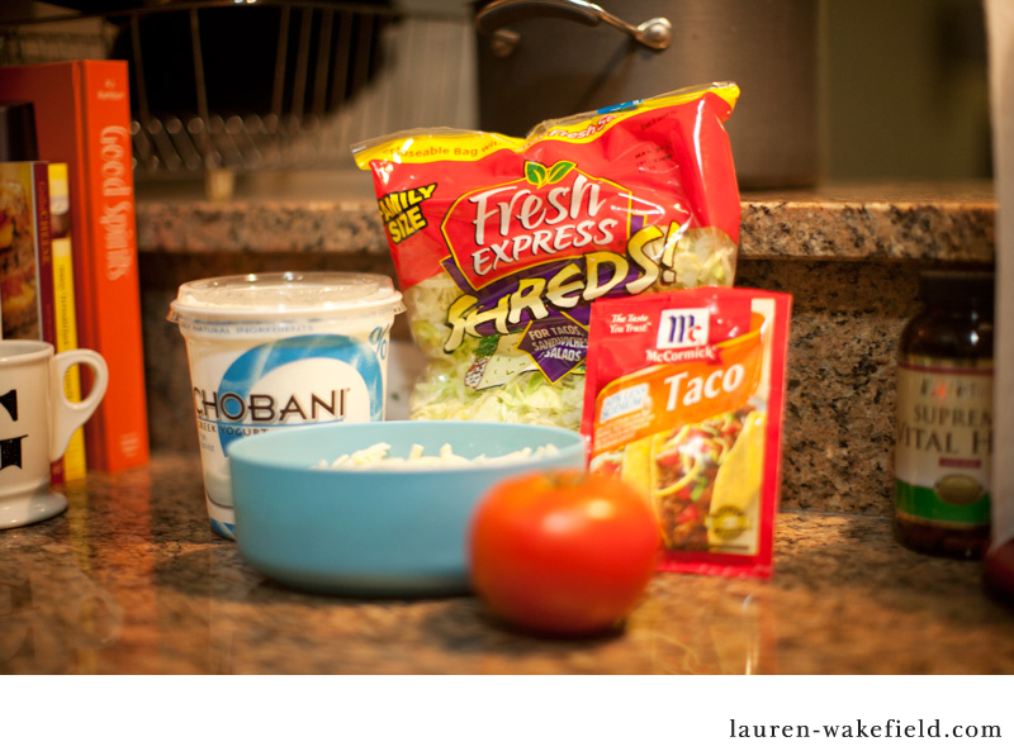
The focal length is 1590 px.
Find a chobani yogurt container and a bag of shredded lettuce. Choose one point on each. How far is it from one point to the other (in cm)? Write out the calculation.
Chobani yogurt container: pixel (280, 359), depth ≈ 81.3 cm
Bag of shredded lettuce: pixel (550, 243), depth ≈ 85.8 cm
Difference in the image plane ≈ 15.2 cm
Depth difference = 85.8 − 81.3 = 4.5 cm
Distance = √(difference in the image plane² + depth difference²) = √(15.2² + 4.5²) = 15.9 cm
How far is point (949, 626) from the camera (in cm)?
73.2
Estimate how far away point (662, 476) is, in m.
0.80
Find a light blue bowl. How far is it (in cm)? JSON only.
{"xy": [374, 504], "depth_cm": 73.0}
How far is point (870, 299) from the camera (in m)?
0.87
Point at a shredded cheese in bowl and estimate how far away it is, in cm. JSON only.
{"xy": [422, 460], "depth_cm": 80.4}
